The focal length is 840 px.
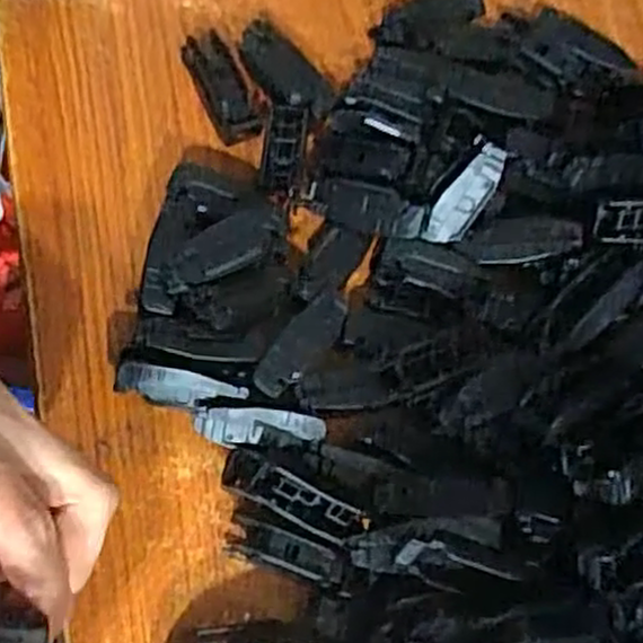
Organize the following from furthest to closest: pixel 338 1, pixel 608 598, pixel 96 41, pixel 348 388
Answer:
pixel 338 1, pixel 96 41, pixel 348 388, pixel 608 598

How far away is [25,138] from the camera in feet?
1.090

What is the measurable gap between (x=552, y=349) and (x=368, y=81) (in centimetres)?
13.5

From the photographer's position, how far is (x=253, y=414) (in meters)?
0.308

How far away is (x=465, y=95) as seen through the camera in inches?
14.37

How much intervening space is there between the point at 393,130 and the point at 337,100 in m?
0.026

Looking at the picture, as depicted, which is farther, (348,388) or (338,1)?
(338,1)

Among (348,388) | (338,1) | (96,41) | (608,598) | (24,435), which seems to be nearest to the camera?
(24,435)

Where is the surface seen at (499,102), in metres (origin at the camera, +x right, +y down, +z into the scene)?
(0.069, -0.088, 0.366)

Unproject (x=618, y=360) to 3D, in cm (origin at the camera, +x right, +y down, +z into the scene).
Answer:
(10.7, 1.6, 33.1)

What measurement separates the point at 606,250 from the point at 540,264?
0.077ft

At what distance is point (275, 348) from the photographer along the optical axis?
1.050ft

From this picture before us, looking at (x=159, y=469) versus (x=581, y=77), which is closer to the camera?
(x=159, y=469)

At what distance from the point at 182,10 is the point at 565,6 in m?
0.180

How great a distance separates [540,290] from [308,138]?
0.362ft

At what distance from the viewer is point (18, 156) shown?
33.0cm

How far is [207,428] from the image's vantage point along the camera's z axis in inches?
12.10

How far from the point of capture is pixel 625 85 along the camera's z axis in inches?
15.96

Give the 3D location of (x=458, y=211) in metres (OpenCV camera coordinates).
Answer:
(0.052, -0.042, 0.349)

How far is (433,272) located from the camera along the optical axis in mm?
350

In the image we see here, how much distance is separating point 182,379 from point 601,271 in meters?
0.166

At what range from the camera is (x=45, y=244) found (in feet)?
1.069

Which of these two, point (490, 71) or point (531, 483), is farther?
point (490, 71)
